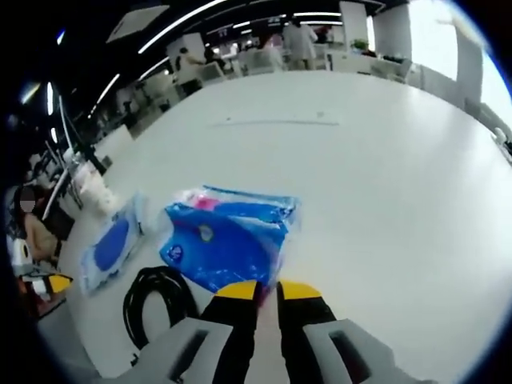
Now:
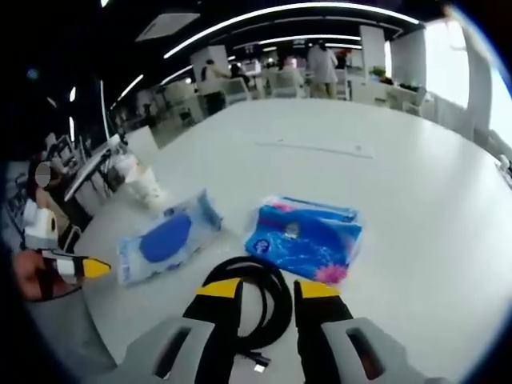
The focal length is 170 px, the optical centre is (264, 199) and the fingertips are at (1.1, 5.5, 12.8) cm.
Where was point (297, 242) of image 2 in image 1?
[211, 247]
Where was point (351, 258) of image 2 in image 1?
[276, 269]
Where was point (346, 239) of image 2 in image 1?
[267, 245]
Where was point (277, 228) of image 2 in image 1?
[191, 231]
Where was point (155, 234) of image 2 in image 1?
[104, 241]
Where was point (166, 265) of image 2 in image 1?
[108, 273]
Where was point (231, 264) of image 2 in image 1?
[141, 276]
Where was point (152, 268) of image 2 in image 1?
[101, 277]
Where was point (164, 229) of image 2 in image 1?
[109, 236]
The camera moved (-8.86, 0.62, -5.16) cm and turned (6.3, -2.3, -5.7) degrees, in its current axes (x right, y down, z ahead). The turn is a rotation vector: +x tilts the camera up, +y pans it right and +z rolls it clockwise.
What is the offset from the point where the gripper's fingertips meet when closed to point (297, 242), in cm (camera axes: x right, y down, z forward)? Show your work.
In image 1: (211, 247)
Lens distortion: small
With the camera's turn undone = (211, 247) rotated by (-6.3, 2.3, 5.7) degrees = (211, 262)
Shift in x = 211 − 297 = -86 px
Pixels from centre = 211 − 264 = -53 px
Depth = (focal length × move right − pixels from centre × move ahead) / shift = (170 × (-8.86) − (-53) × (-5.16)) / (-86) = (-1506.2 − 273.48) / (-86) = -1779.68 / (-86) = 20.7 cm
Right of the camera ≈ 4.2 cm
Down from the camera ≈ 5.4 cm
From the fingertips = (right, down, depth) − fingertips = (4.2, 5.4, 20.7) − (1.1, 5.5, 12.8) = (3.1, -0.1, 7.9) cm
If I closed now, would that point be between the fingertips? no
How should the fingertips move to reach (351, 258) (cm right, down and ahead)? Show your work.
In image 1: (276, 269)
Lens distortion: too large to triangulate
Estimated depth ≈ 16.0 cm
Right of the camera ≈ 9.6 cm
Down from the camera ≈ 6.5 cm
From the fingertips = (right, down, depth) − fingertips = (9.6, 6.5, 16.0) − (1.1, 5.5, 12.8) = (8.5, 1.0, 3.2) cm
If I closed now, would that point be between the fingertips? no
